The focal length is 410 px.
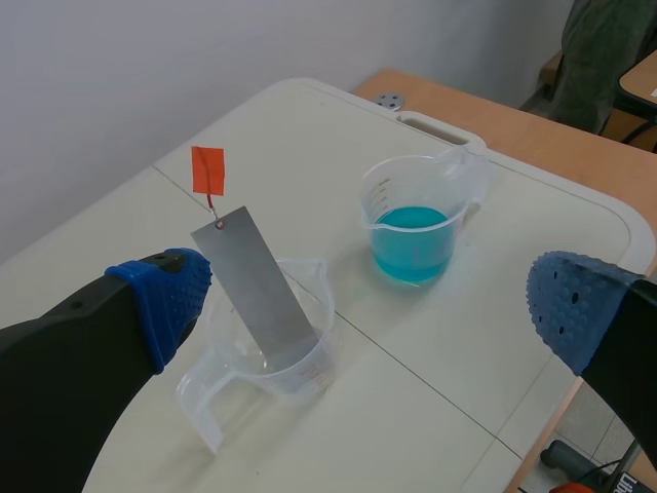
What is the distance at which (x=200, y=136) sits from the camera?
58.0 centimetres

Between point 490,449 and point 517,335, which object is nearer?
point 490,449

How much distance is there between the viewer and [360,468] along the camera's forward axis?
0.949ft

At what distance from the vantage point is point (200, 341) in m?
0.375

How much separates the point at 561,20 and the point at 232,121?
5.997ft

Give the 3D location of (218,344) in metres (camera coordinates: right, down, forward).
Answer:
(-0.082, 0.065, 0.292)

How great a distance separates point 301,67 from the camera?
2.773 feet

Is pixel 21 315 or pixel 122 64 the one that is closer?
pixel 21 315

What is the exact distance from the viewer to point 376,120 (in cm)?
54.0

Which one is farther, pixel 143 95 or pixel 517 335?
pixel 143 95

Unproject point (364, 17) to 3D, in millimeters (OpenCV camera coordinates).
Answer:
(75, -537, 908)

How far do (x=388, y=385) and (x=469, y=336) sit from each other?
0.263 feet

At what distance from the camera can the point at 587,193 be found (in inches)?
16.17

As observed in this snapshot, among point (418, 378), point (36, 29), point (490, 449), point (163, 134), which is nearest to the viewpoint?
point (490, 449)

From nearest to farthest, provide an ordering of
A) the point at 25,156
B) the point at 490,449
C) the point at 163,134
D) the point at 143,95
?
the point at 490,449 < the point at 25,156 < the point at 143,95 < the point at 163,134

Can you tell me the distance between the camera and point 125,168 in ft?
2.223

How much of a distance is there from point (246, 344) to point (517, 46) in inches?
66.58

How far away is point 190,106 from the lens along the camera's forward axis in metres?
0.709

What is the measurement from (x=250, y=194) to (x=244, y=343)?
207 millimetres

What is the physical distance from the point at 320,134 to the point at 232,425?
0.374 m

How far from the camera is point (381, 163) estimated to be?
366 millimetres

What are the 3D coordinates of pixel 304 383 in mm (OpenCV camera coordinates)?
(-22, 104, 324)

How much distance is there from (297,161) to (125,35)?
1.106ft
